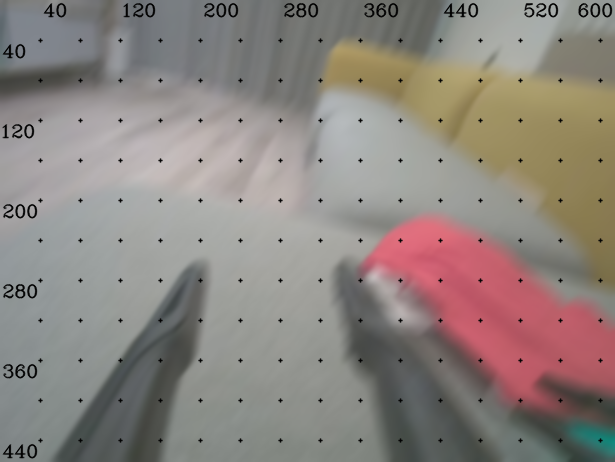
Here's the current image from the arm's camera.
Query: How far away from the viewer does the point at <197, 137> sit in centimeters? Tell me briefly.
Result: 185 centimeters or so.
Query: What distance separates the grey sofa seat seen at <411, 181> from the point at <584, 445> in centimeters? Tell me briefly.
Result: ~63 centimeters
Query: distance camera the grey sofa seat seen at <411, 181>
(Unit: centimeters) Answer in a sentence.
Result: The camera is 77 centimeters from the grey sofa seat seen at <411, 181>.
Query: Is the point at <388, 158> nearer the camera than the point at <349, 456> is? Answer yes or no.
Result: no
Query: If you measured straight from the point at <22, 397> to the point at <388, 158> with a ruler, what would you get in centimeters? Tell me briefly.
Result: Looks like 87 centimeters.
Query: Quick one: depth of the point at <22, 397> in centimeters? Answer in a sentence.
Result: I'd estimate 17 centimeters.
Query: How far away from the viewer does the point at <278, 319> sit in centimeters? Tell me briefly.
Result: 27 centimeters.
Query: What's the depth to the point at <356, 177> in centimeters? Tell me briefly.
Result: 78 centimeters or so.
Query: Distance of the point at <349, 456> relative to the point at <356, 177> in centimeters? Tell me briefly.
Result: Around 64 centimeters, point to point.
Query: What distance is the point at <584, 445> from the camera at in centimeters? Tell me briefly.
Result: Roughly 19 centimeters from the viewpoint.
